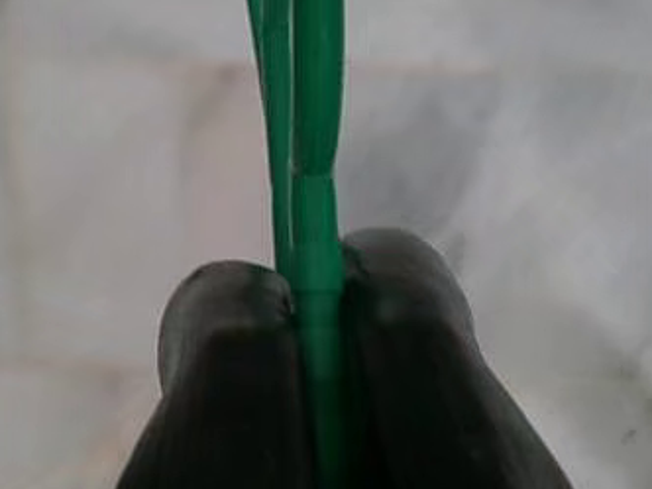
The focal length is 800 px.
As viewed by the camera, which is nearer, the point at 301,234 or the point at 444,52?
the point at 301,234

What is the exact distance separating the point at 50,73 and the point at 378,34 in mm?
269

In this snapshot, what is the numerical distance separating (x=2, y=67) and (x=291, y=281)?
623 millimetres

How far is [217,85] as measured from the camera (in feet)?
2.113

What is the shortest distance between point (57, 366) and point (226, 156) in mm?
219

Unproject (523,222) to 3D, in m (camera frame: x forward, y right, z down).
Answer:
(0.665, 0.158, -0.018)

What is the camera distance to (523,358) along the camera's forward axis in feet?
2.170

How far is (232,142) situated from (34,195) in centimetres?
16.8

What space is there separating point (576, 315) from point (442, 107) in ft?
0.656

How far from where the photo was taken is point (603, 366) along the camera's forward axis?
0.667 m

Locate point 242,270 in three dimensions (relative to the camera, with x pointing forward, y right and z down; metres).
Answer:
(0.086, -0.009, 0.003)

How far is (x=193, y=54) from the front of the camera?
2.105 ft

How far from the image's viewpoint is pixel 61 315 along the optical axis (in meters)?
0.634

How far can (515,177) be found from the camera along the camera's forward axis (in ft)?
2.181

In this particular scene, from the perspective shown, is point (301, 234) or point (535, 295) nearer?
point (301, 234)

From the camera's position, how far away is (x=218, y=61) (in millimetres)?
644

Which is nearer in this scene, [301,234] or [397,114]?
[301,234]

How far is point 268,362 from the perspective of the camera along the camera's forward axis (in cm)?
7.1

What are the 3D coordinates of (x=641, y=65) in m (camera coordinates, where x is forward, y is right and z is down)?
(0.675, 0.255, -0.146)

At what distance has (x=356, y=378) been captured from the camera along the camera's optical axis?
0.236ft
